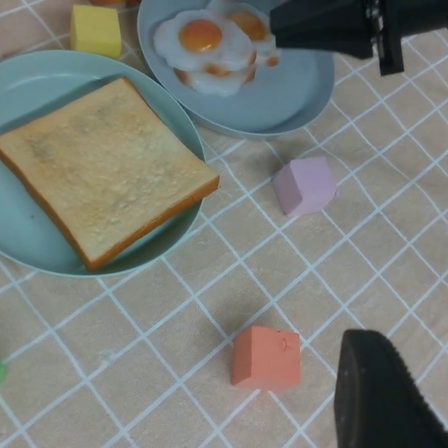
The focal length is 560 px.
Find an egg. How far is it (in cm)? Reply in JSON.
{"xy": [203, 44], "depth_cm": 49.6}
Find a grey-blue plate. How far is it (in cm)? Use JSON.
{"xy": [280, 101], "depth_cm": 52.2}
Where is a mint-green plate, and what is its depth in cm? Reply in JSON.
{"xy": [40, 79], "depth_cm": 44.3}
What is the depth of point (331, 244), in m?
0.471
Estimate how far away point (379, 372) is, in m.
0.093
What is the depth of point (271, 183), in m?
0.479
